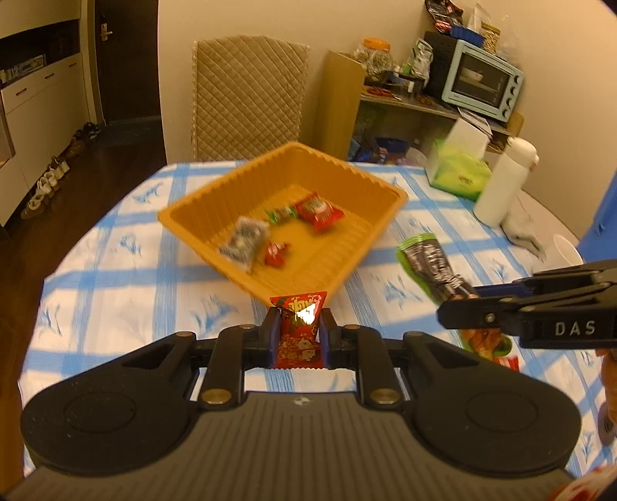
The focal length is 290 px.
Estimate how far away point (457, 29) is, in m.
0.783
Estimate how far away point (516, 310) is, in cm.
11.7
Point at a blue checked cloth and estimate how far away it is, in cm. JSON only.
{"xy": [115, 285], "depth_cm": 29.5}
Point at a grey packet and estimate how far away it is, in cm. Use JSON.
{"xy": [244, 240], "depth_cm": 34.6}
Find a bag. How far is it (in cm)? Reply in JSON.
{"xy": [428, 262], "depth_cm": 18.4}
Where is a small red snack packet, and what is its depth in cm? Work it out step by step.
Location: (297, 335)
Endpoints: (298, 294), (299, 368)
Apparent span = √((299 - 298)² + (368 - 294)²) = 74 px
Physical span ≈ 3.9 cm
Depth = focal length × physical span / apparent span = 290 × 3.9 / 74 = 15.3 cm
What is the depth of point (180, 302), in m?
0.297
